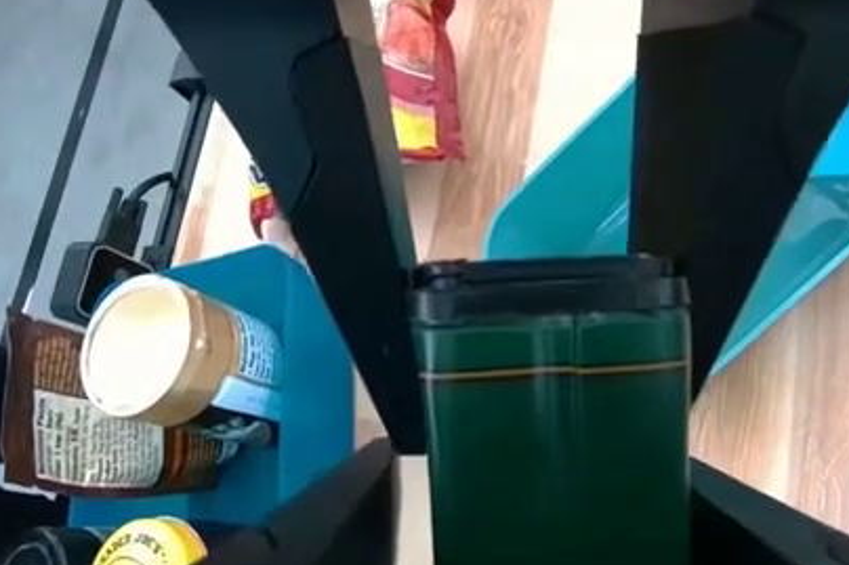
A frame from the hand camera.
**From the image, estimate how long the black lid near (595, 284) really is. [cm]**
2.8 cm

